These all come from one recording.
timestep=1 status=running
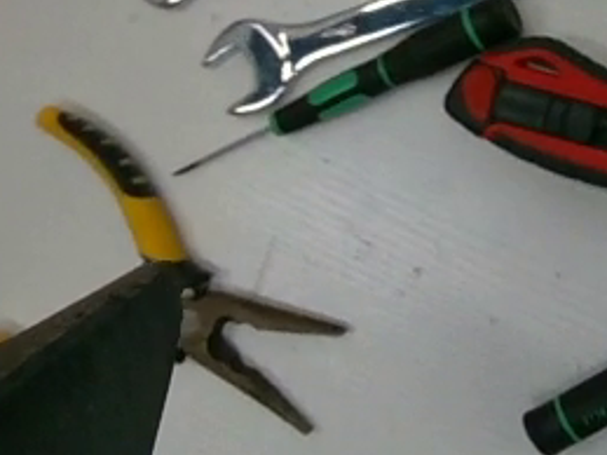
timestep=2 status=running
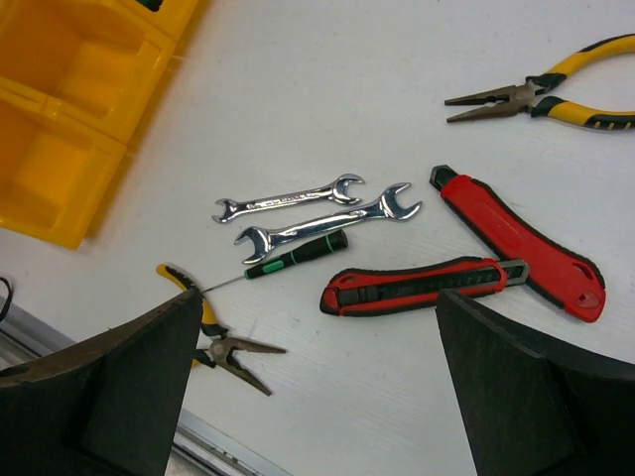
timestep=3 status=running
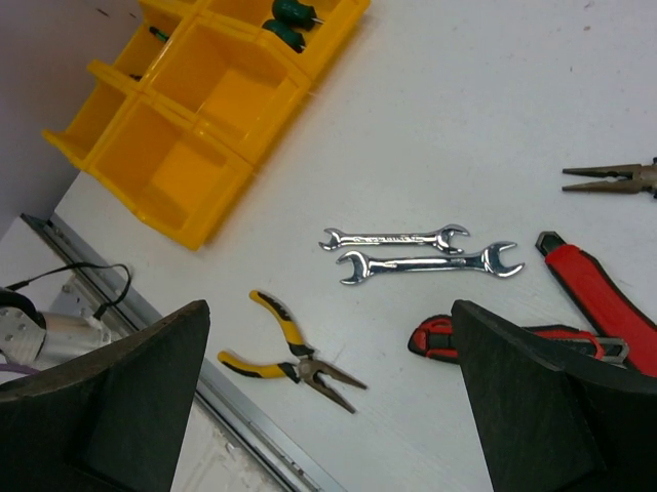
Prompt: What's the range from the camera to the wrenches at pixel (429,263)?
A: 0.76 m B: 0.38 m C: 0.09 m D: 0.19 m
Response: B: 0.38 m

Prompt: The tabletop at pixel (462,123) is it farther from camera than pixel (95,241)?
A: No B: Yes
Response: A: No

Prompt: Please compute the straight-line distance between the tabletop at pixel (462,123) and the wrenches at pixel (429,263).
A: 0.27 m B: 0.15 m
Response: B: 0.15 m

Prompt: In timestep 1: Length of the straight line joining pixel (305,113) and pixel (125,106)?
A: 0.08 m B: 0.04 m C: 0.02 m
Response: A: 0.08 m

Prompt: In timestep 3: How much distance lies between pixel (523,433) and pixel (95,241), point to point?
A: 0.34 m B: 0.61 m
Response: B: 0.61 m

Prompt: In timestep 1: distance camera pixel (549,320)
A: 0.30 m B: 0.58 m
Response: A: 0.30 m

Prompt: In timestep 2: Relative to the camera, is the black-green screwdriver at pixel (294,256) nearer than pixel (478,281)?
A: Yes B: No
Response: B: No

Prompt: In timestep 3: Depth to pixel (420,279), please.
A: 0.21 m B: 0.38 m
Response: B: 0.38 m

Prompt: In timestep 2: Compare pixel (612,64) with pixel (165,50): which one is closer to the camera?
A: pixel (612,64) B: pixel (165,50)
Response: A: pixel (612,64)

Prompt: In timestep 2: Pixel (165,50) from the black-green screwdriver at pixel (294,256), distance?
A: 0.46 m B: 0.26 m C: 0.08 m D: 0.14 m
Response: B: 0.26 m

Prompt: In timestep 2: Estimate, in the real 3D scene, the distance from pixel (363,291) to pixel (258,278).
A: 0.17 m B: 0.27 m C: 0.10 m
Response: C: 0.10 m

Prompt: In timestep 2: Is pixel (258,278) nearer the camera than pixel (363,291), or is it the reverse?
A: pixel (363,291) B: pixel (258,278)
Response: A: pixel (363,291)

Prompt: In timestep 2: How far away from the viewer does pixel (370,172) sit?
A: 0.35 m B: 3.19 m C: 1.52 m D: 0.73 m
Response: A: 0.35 m

